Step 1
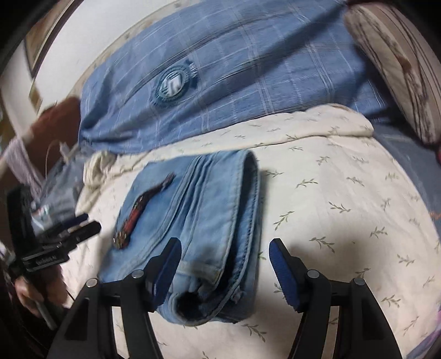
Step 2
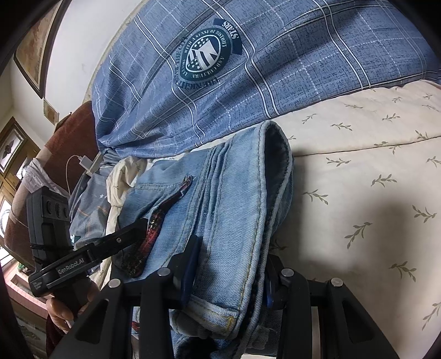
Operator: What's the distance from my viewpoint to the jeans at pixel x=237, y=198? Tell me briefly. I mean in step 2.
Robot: Around 10.7 cm.
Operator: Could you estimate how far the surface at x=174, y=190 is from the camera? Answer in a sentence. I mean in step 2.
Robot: I'd estimate 16.2 cm.
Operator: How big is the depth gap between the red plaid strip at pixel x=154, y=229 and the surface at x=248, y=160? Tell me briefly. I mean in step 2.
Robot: Just about 3.6 cm.
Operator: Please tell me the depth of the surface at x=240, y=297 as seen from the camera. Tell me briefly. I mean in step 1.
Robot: Approximately 12.0 cm.
